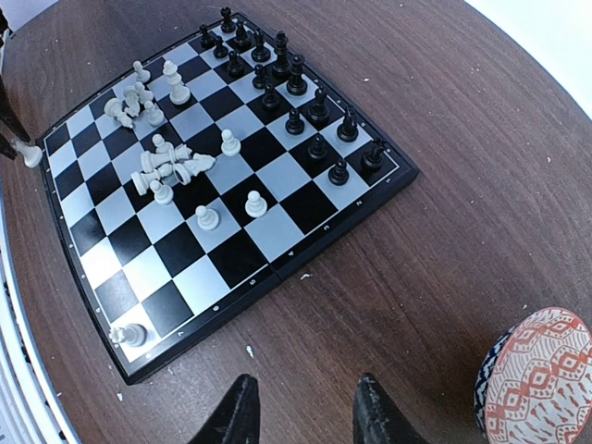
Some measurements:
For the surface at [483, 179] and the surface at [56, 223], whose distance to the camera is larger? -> surface at [483, 179]
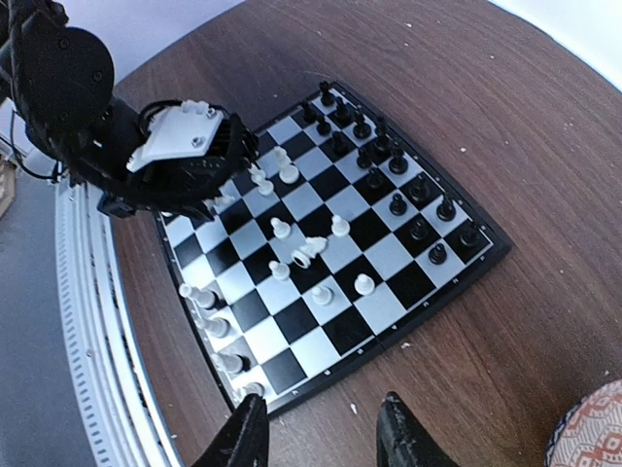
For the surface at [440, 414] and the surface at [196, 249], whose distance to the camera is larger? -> surface at [196, 249]
